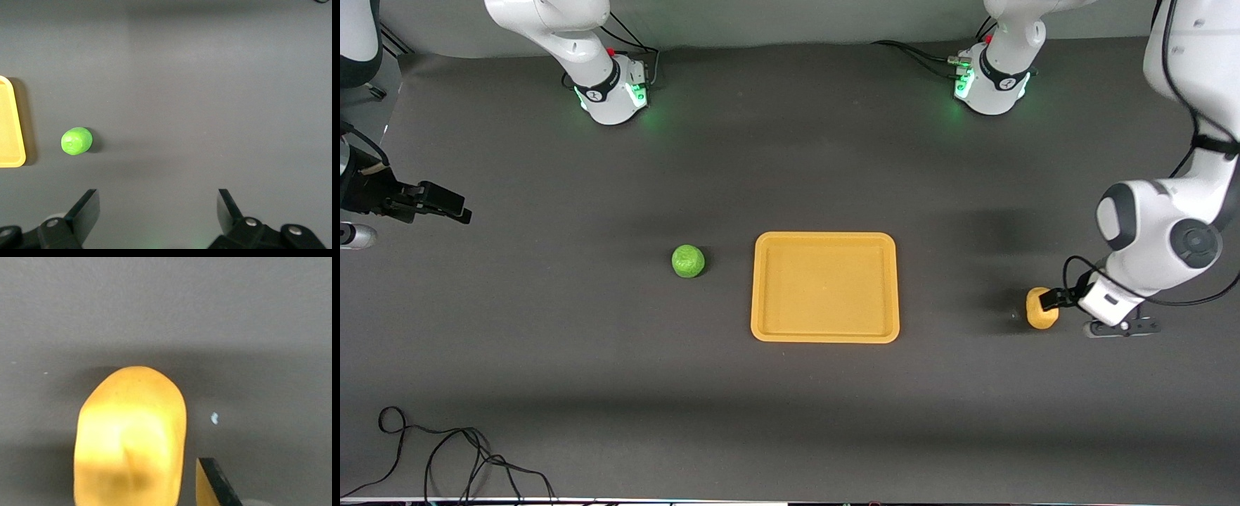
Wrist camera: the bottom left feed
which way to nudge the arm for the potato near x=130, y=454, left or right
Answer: I'm going with right.
